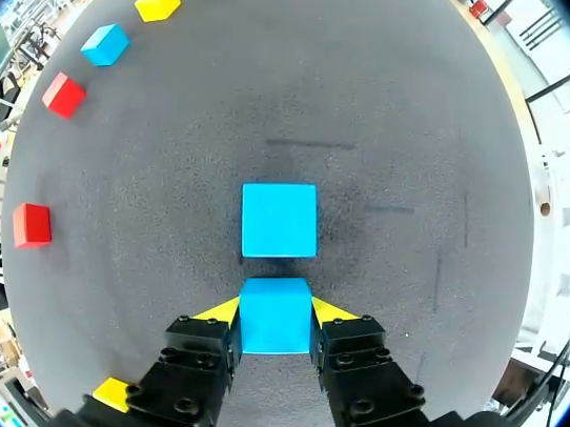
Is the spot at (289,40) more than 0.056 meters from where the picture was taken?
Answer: Yes
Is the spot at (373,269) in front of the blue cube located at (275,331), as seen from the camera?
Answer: No
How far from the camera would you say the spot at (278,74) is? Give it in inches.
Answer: 4.9 inches
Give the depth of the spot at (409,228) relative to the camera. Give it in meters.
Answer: 0.122 meters
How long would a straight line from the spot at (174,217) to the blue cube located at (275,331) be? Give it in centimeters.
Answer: 8.1 centimeters
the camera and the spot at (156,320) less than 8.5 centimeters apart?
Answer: No
